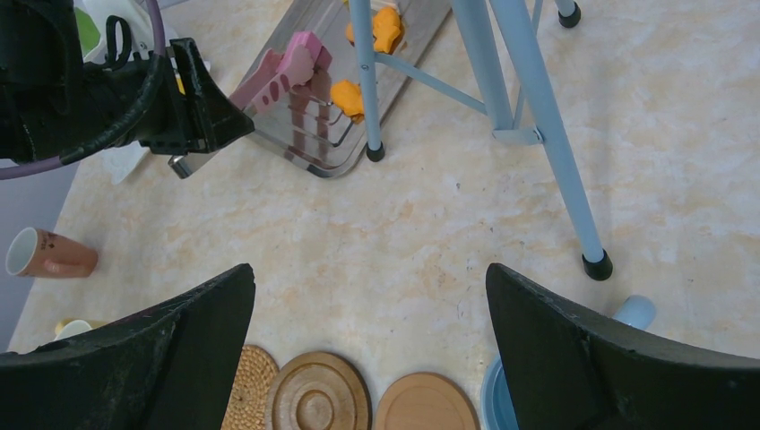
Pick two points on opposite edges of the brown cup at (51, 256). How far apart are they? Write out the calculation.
Real size ≈ 6.2 cm
Edges: (50, 277), (53, 233)
Size in pixels = sqrt((53 - 50)^2 + (277 - 233)^2) = 44 px
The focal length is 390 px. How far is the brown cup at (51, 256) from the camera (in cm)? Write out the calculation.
Depth = focal length * real size / size in pixels = 390 * 6.2 / 44 = 55.0 cm
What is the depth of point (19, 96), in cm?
24.6
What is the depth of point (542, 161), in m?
0.35
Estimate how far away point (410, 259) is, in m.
0.38
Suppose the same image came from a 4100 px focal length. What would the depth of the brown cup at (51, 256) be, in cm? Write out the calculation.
Depth = focal length * real size / size in pixels = 4100 * 6.2 / 44 = 577.7 cm
